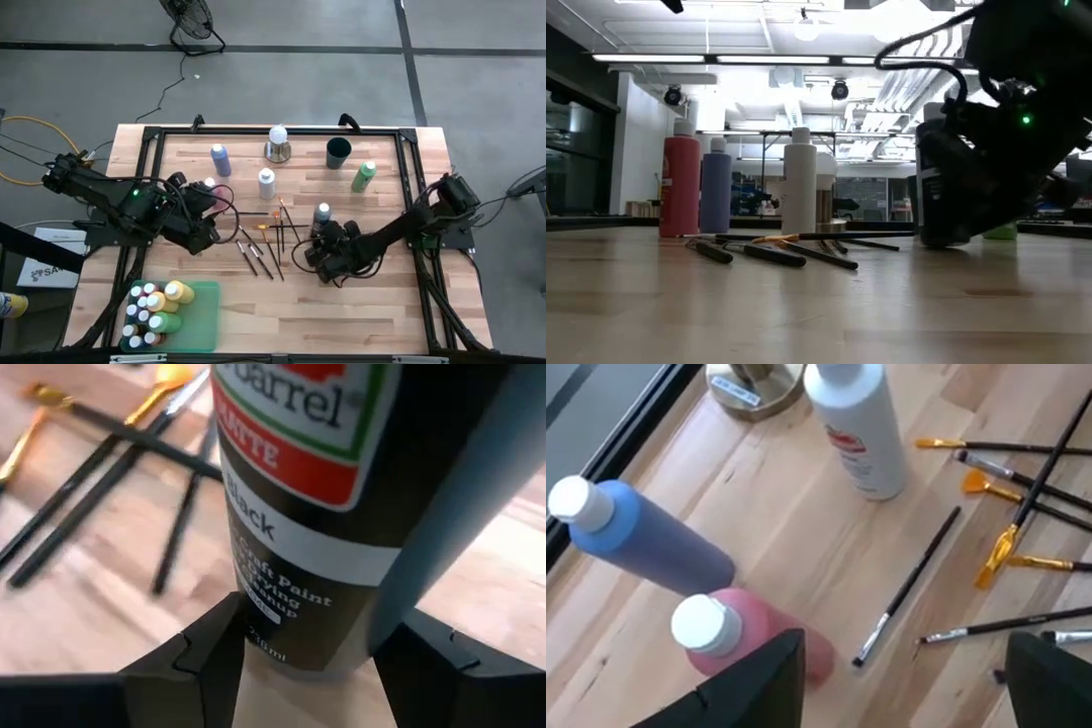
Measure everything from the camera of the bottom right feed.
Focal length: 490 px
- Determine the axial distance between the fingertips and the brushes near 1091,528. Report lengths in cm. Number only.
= 26
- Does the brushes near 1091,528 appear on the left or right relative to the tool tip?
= right
